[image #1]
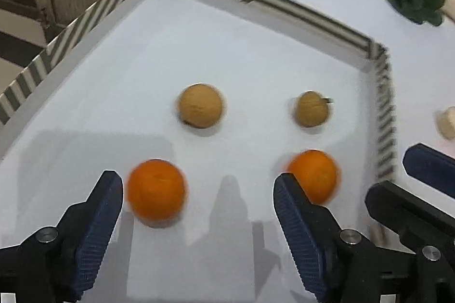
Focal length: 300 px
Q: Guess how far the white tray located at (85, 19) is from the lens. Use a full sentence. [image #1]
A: In camera coordinates, the white tray located at (85, 19) has a depth of 18.9 cm.
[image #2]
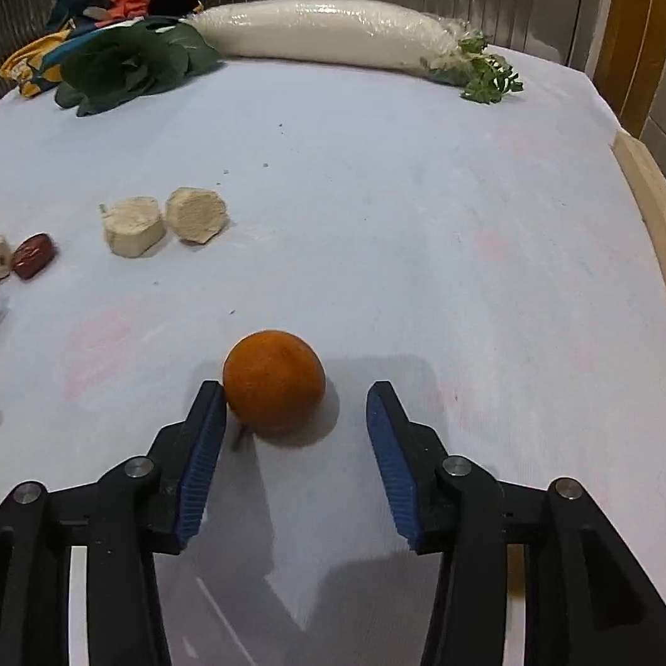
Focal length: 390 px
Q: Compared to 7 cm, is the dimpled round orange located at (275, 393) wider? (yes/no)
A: No.
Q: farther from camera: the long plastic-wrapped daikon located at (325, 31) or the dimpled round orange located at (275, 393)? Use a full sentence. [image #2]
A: Between the long plastic-wrapped daikon located at (325, 31) and the dimpled round orange located at (275, 393), the more distant from the lens is the long plastic-wrapped daikon.
